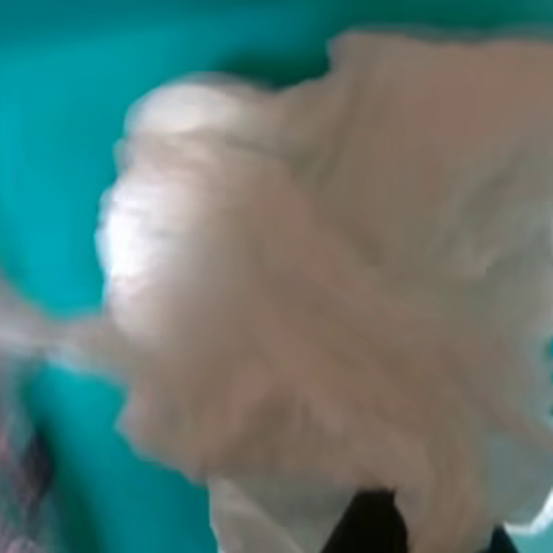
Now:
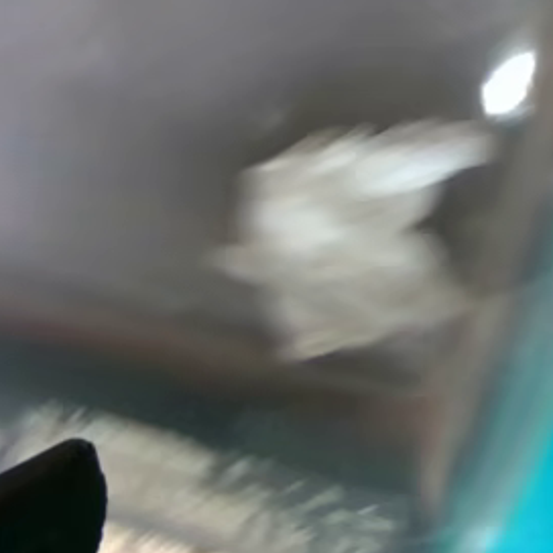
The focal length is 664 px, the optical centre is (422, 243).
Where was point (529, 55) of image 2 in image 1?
out of view
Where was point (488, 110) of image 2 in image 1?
out of view
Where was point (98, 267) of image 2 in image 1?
out of view
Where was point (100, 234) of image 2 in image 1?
out of view
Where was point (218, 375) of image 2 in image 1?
out of view
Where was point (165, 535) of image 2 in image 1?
out of view
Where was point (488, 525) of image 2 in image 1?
out of view
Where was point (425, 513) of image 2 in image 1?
out of view
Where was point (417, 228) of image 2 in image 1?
out of view
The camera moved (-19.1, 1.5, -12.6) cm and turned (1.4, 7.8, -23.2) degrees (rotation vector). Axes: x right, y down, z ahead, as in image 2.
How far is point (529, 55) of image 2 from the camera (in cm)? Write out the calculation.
In image 1: out of view, so can't triangulate
Estimated depth ≈ 22.5 cm
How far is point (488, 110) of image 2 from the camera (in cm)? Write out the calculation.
In image 1: out of view, so can't triangulate
Estimated depth ≈ 23.1 cm
